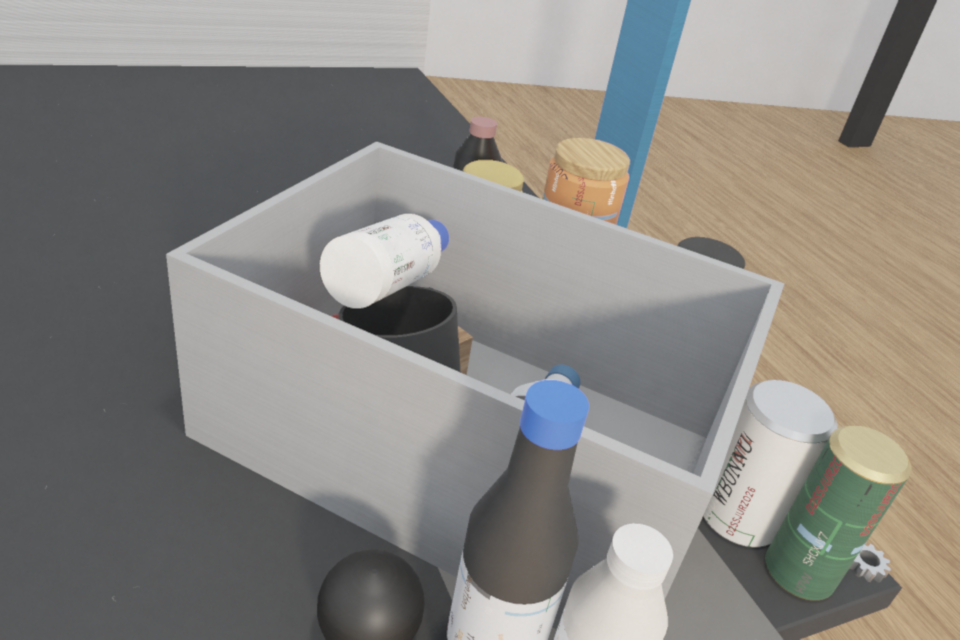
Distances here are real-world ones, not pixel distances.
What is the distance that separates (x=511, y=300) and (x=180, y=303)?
303mm

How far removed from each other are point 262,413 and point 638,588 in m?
0.305

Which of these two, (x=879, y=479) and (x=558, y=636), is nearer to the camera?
(x=558, y=636)

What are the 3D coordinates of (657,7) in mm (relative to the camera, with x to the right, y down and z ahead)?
(428, -753, 1877)

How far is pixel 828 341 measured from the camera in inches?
84.25

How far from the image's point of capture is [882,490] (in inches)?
19.88

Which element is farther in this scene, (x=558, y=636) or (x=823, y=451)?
(x=823, y=451)

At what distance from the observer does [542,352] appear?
74.4 centimetres

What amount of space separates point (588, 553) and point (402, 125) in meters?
0.872

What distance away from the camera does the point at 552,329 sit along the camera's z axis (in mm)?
726

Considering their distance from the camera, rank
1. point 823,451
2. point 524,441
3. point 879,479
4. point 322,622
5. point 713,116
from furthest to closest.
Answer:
point 713,116
point 823,451
point 879,479
point 322,622
point 524,441

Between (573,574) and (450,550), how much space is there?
0.092m

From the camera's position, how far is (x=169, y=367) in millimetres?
687

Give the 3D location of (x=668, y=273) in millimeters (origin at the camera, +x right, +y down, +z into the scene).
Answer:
(156, -38, 645)

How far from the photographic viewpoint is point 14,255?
0.790 m

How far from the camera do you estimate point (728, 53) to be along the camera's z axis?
362.3 centimetres

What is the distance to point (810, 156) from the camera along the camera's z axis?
330.5 centimetres

